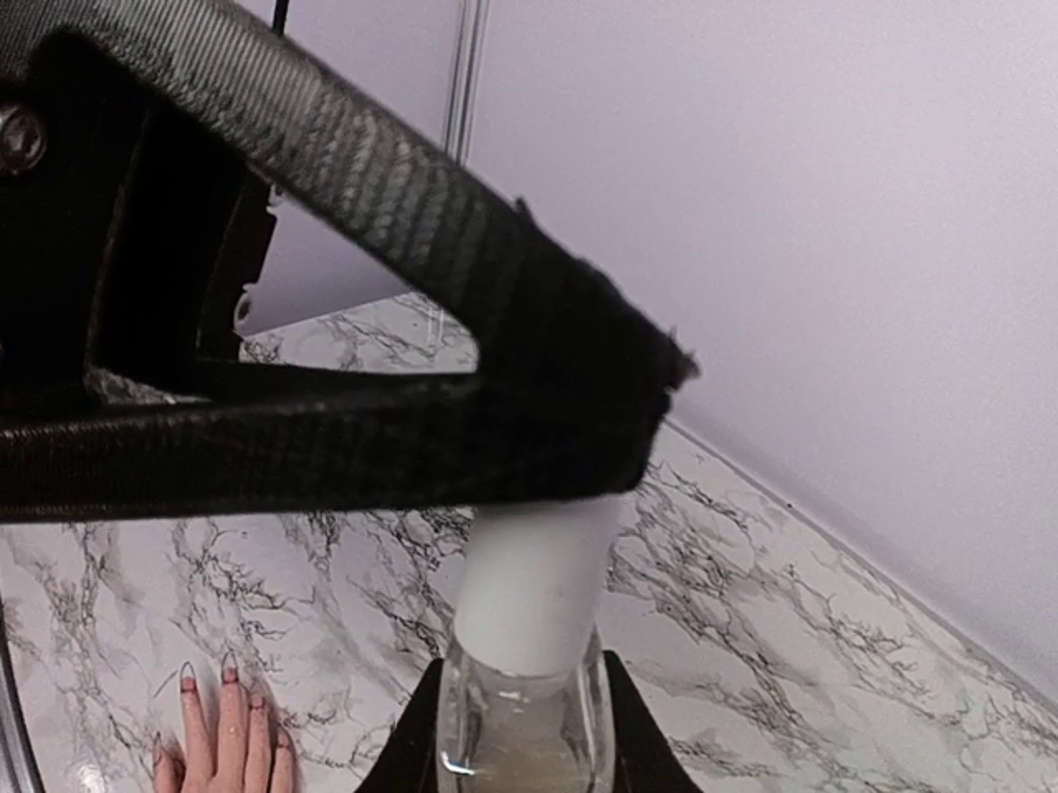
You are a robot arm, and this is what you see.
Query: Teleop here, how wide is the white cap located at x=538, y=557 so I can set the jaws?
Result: 0.6 inches
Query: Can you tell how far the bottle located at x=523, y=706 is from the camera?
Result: 2.5 inches
